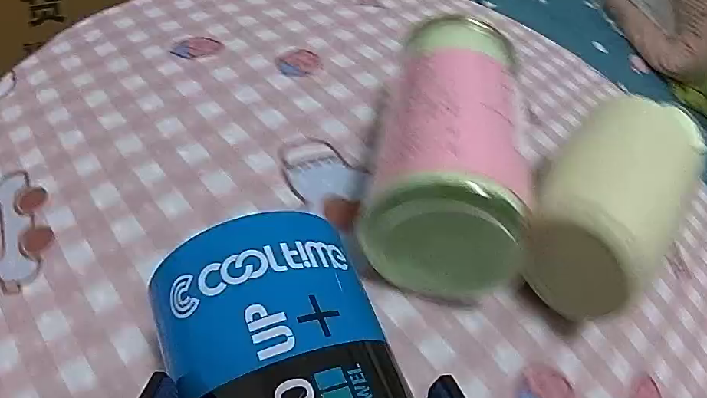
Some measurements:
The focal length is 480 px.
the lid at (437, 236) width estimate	6.0 cm
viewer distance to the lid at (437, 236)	16.4 cm
